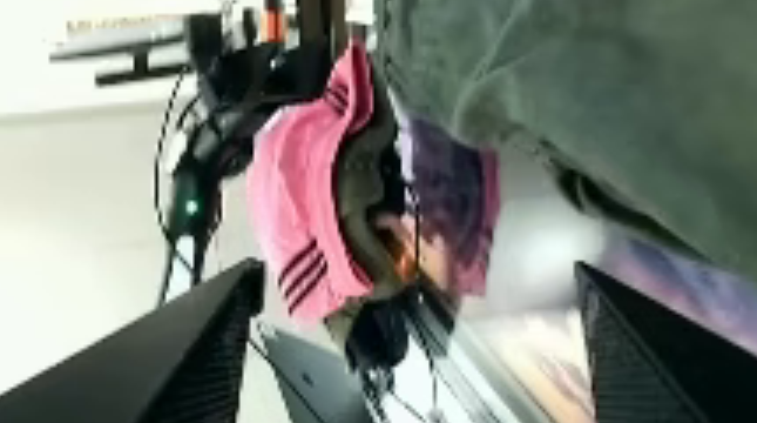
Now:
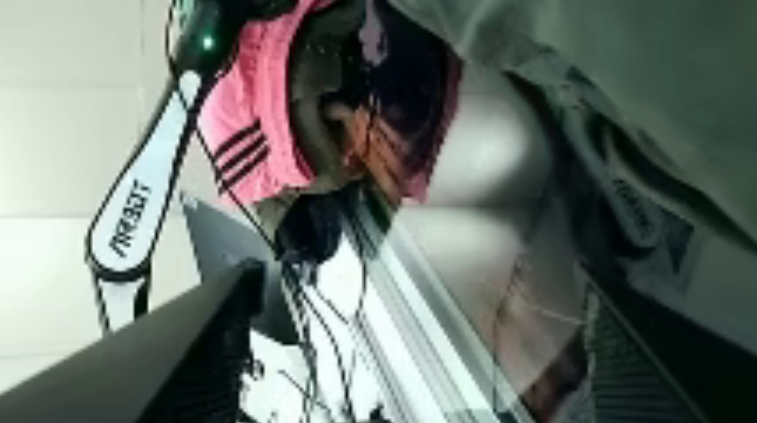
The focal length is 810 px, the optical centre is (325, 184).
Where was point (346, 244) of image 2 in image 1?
[414, 346]
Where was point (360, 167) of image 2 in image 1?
[415, 269]
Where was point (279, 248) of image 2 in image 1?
[352, 359]
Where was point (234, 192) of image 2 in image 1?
[301, 310]
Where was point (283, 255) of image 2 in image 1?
[357, 367]
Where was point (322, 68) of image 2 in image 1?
[363, 183]
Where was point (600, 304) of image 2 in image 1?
on the gripper
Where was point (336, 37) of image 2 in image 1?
[372, 153]
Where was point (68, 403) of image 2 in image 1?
on the gripper
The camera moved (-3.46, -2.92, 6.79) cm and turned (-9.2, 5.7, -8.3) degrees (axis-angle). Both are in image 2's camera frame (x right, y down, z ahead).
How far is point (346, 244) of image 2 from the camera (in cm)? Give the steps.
In image 1: (414, 346)
Lens distortion: small
Without the rotation = (414, 346) rotated by (9.2, -5.7, 8.3) degrees = (318, 219)
Parallax in x = 318 - 346 = -28 px
Pixels from centre = 318 - 325 = -7 px
Depth = (focal length × move right - pixels from centre × move ahead) / parallax = (810 × (-3.46) - (-7) × 6.79) / (-28) = (-2802.6 - (-47.53)) / (-28) = -2755.07 / (-28) = 98.4 cm
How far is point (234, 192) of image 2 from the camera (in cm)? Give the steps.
In image 1: (301, 310)
Lens distortion: small
Without the rotation = (301, 310) rotated by (9.2, -5.7, 8.3) degrees = (212, 169)
Parallax in y = 169 - 192 = -23 px
Pixels from centre = 169 - 184 = -15 px
Depth = (focal length × move down - pixels from centre × move ahead) / parallax = (810 × (-2.92) - (-15) × 6.79) / (-23) = (-2365.2 - (-101.85)) / (-23) = -2263.35 / (-23) = 98.4 cm
